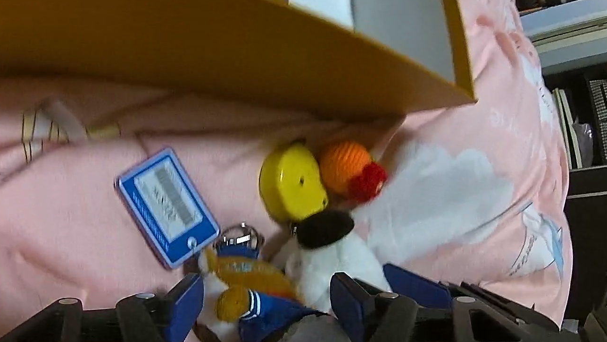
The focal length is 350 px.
(1) The yellow case seen at (46, 10) doesn't move. Which direction in the frame, up or down, does the orange knitted ball have to travel to reach it?
Solution: Up.
(2) Does the orange knitted ball measure under 60 millimeters across? Yes or no?
Solution: Yes.
(3) Is the yellow case seen at (46, 10) farther from the camera or closer to it than the orange knitted ball?
Solution: Closer.
(4) Pretend the robot grabs the yellow case seen at (46, 10) and brings it to the orange knitted ball. Does the gripper carry it left or right in the frame?
Solution: Right.
